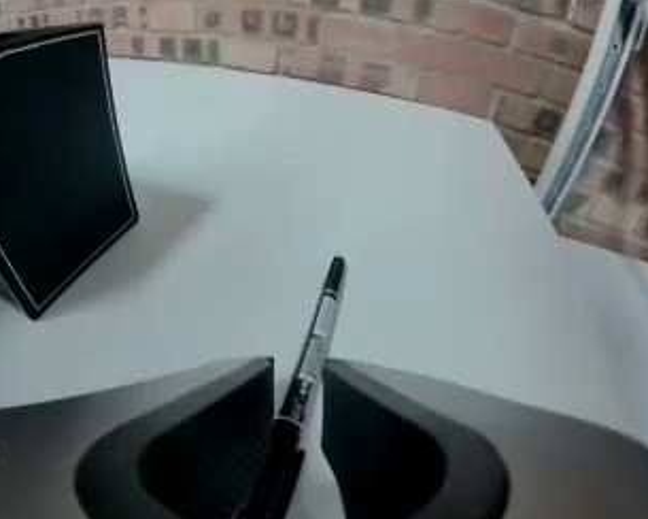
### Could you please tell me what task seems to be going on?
The gripper seems to be picking up or placing a pen on a white table.

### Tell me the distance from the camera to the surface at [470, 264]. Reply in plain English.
I'd estimate 228 mm.

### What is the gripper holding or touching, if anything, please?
It seems to be a black pen or marker.

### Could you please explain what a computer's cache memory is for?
It keeps frequently used data close at hand so the processor can reach it quickly.

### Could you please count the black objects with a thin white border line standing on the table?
Just one.

